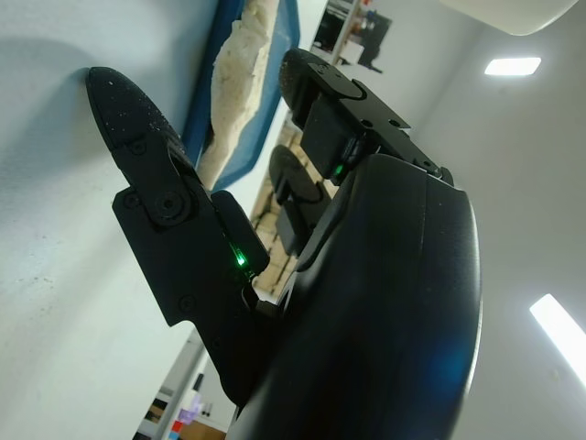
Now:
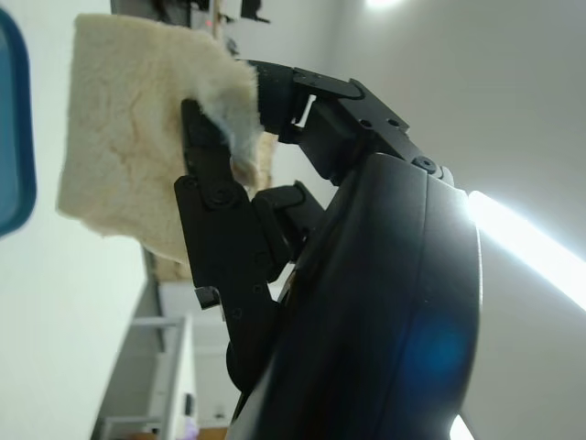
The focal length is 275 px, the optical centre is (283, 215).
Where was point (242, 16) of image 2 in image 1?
[358, 62]
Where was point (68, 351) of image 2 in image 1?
hidden
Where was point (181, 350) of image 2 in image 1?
hidden
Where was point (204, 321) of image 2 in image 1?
hidden
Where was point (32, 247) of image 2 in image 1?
hidden
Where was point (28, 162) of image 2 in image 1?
[253, 149]
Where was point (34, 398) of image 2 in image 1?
hidden
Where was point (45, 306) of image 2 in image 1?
hidden
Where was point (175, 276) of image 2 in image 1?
hidden
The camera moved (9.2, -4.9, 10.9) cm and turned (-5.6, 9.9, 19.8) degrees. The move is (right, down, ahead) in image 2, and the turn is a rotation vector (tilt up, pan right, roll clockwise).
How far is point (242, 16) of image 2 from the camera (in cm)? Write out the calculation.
Same point in image 1: (358, 62)
Lens distortion: small
With the camera's turn undone = (358, 62) rotated by (5.6, -9.9, -19.8) degrees = (250, 18)
Shift in x = 250 - 242 = 8 px, too small to triangulate
Depth ≈ 341.1 cm
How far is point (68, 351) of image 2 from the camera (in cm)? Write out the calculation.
Same point in image 1: hidden, so can't triangulate
Depth ≈ 34.5 cm
